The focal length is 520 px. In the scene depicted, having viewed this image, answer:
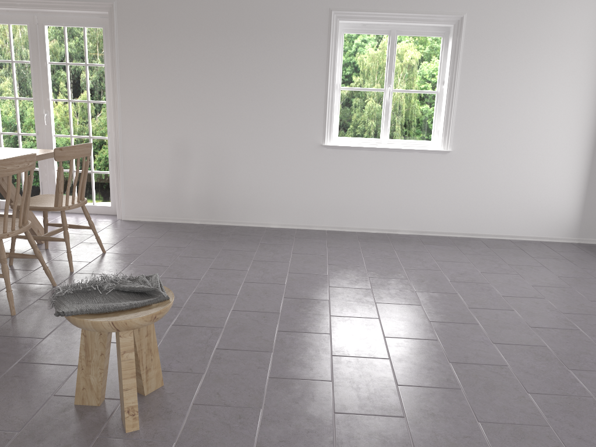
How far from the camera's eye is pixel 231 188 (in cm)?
517

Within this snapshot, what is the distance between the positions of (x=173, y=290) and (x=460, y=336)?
1.85 meters

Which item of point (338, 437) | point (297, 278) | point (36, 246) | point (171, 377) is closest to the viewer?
point (338, 437)

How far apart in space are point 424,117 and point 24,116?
4.07 meters

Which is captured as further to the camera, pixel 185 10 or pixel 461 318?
pixel 185 10

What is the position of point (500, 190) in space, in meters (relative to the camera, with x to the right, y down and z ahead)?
(1.98, -0.33, 5.06)

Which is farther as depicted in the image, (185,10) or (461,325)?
(185,10)

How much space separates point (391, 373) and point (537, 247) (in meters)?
3.04

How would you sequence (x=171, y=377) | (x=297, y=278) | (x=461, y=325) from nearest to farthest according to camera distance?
(x=171, y=377)
(x=461, y=325)
(x=297, y=278)

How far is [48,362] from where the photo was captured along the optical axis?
250 centimetres

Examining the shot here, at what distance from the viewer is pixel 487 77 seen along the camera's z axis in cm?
482

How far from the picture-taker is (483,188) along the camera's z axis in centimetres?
507

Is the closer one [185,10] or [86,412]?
[86,412]

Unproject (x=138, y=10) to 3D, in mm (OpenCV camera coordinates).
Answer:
(-1490, -1990, 4814)

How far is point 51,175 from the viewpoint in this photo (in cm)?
542

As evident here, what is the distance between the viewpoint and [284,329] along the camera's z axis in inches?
116

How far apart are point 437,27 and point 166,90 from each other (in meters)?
2.66

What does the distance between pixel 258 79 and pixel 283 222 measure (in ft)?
4.63

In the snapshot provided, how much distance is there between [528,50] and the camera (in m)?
4.75

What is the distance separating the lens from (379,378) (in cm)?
249

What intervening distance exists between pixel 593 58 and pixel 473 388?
3763mm

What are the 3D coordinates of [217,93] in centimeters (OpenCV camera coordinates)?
(-77, -125, 496)

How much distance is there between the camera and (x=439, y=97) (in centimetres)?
505
